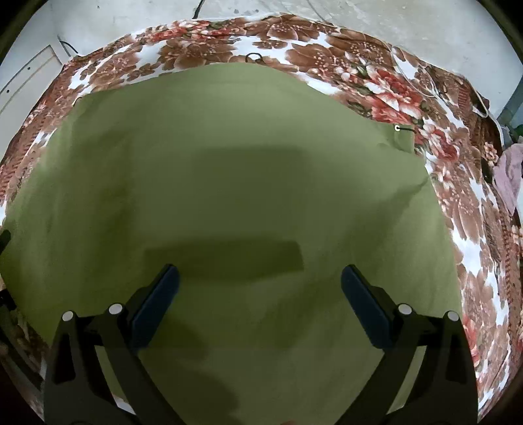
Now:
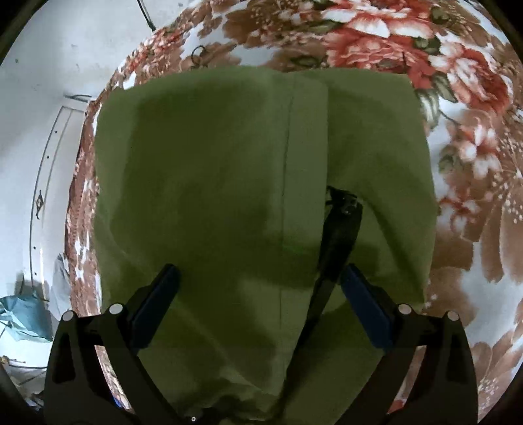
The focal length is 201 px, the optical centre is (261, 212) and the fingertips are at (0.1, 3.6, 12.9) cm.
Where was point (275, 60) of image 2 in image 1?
[337, 96]
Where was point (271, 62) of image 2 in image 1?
[335, 96]
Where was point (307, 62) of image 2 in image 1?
[359, 108]
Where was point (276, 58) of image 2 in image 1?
[337, 95]
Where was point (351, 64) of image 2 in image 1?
[386, 120]
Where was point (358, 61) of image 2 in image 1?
[389, 119]
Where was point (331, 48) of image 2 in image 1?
[373, 106]
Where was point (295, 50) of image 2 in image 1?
[352, 97]
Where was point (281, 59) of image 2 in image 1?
[341, 97]
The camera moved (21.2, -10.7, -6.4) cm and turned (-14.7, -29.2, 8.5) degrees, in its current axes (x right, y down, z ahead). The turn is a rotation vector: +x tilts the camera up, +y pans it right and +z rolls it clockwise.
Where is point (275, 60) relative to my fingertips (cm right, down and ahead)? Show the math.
Match in image 1: (337, 96)
Lens distortion: too large to triangulate
Depth by eye ≈ 21.3 cm
Right of the camera ≈ 1.8 cm
Down from the camera ≈ -20.4 cm
Offset = (right, down, depth) - fingertips = (1.8, -20.4, 21.3) - (0.1, 3.6, 12.9) = (1.7, -24.0, 8.4) cm
Between the fingers? no
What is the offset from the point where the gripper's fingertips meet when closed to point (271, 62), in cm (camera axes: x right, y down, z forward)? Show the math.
Match in image 1: (335, 96)
Lens distortion: too large to triangulate
Depth by eye ≈ 21.5 cm
Right of the camera ≈ 1.3 cm
Down from the camera ≈ -20.2 cm
Offset = (right, down, depth) - fingertips = (1.3, -20.2, 21.5) - (0.1, 3.6, 12.9) = (1.2, -23.8, 8.6) cm
Between the fingers? no
